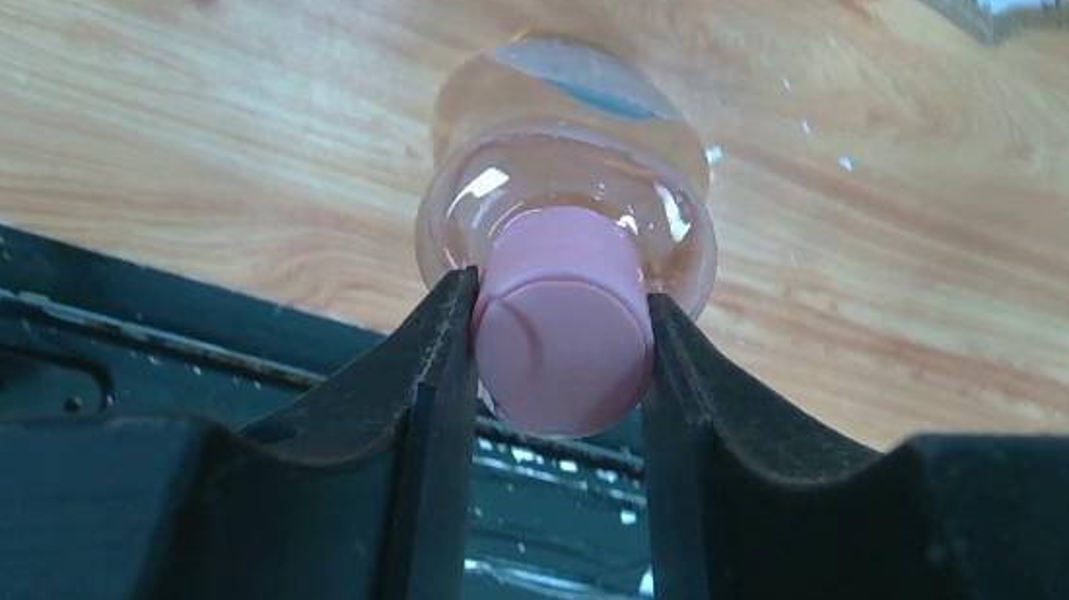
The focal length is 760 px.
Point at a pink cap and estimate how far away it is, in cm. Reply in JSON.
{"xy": [560, 321], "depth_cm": 12.3}
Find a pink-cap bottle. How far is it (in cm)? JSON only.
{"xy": [568, 189], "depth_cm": 16.0}
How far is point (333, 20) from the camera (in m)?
0.297
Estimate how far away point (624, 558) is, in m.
0.377
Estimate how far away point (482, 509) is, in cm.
36.1
